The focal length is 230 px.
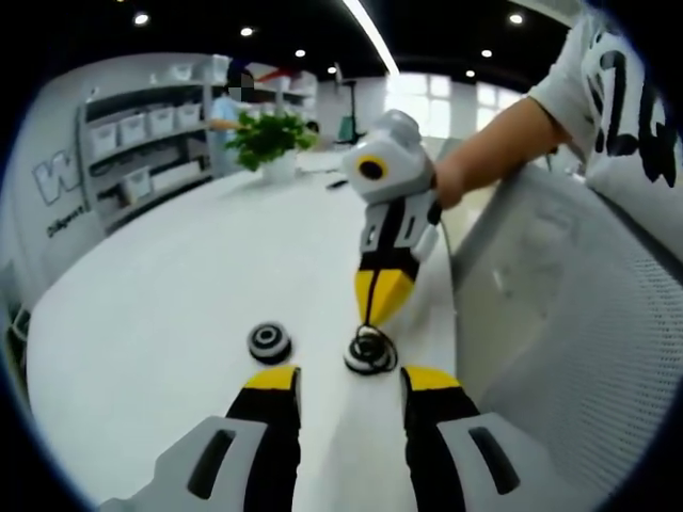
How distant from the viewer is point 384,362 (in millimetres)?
183

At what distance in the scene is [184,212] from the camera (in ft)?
2.080

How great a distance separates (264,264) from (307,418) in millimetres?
250

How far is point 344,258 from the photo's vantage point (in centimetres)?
35.0

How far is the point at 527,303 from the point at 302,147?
86.6cm

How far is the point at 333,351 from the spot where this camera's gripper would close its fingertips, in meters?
0.098

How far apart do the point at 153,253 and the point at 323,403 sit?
516mm

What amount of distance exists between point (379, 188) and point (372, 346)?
0.486 ft

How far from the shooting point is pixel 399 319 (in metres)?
0.241

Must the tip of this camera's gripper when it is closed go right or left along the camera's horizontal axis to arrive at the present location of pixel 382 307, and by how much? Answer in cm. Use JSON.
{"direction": "right", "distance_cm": 2.4}

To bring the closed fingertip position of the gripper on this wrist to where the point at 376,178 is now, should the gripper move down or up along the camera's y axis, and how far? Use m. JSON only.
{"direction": "up", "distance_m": 0.137}

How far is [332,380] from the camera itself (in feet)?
0.592

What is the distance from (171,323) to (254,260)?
170mm

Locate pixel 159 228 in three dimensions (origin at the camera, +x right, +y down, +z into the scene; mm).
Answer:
(-596, -104, 531)

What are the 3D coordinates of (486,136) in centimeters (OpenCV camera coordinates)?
(18.7, -17.0, 23.0)

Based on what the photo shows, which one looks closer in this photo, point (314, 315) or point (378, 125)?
point (378, 125)

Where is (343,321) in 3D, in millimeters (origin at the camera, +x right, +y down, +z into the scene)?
(-5, 65, 241)

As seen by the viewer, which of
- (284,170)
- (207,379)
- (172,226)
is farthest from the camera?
(284,170)

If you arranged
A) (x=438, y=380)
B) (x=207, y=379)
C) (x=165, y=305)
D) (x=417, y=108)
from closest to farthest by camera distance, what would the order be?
1. (x=438, y=380)
2. (x=207, y=379)
3. (x=165, y=305)
4. (x=417, y=108)

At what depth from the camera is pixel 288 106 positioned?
3.227m

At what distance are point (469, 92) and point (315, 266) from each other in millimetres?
5331

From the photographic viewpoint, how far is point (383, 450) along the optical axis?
0.124 m

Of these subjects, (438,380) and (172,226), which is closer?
(438,380)

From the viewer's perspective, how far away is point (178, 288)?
0.286 metres

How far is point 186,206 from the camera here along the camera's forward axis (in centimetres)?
71.2

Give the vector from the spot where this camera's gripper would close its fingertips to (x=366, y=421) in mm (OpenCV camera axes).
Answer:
(11, 68, 31)

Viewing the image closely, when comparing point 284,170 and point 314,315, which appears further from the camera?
point 284,170
